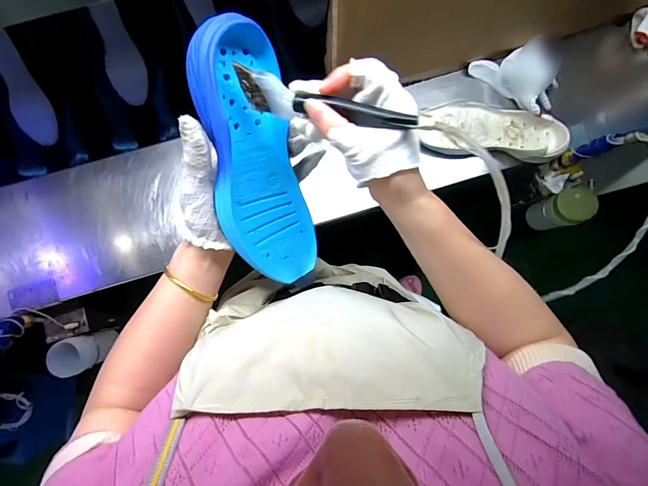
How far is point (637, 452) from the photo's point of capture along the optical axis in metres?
0.199

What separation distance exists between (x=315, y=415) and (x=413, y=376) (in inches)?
2.70

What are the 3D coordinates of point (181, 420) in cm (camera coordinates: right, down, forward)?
(-9.3, 11.6, 22.7)

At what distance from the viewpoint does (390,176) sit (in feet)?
0.906

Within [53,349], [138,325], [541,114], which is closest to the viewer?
[138,325]

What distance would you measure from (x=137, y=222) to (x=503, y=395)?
660 millimetres

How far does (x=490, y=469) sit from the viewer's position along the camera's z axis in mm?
185

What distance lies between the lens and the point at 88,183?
2.176 ft

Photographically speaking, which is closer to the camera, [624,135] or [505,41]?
[624,135]

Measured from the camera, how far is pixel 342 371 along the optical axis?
0.236 meters

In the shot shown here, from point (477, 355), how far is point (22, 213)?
0.824 meters

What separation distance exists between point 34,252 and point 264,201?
1.936 feet

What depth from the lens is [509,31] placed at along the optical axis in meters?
0.658

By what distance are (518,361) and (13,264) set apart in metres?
0.844

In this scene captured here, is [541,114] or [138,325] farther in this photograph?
[541,114]

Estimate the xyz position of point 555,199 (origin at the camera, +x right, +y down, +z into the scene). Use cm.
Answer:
(48.4, -9.1, 72.8)

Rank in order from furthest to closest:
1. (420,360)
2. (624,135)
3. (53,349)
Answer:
(53,349)
(624,135)
(420,360)

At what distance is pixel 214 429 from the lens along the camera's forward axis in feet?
0.724

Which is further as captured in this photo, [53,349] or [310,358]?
[53,349]

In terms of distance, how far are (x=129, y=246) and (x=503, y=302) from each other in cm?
63.9

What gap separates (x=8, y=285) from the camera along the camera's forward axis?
0.657 meters

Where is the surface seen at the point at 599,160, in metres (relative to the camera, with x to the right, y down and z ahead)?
(0.802, -0.241, 1.013)

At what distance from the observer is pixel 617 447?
0.200 metres
